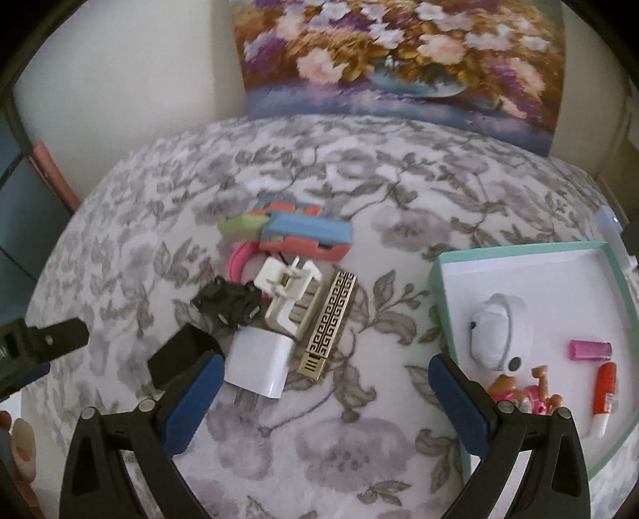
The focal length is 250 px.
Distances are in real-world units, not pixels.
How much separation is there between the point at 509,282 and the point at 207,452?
0.286 metres

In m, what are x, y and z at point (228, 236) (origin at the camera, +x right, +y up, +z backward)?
(-0.075, 0.035, -0.180)

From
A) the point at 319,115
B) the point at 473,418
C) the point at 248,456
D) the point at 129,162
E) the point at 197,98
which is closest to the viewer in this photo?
the point at 473,418

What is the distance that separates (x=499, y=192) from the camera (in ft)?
0.761

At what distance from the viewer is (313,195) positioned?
0.251m

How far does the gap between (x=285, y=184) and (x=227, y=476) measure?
11.54 inches

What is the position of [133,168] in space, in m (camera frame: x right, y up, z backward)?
(-0.454, 0.269, -0.407)

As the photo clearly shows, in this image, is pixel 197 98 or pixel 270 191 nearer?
pixel 270 191

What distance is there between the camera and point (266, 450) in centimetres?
13.9

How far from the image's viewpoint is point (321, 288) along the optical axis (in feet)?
0.615

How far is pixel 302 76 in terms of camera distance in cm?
31.2

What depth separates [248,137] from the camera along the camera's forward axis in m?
0.352

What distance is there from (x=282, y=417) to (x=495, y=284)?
0.200 metres

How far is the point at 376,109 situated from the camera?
1.103ft

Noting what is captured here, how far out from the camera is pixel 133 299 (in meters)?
0.215

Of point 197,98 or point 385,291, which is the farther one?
point 197,98

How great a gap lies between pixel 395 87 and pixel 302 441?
1.545 ft
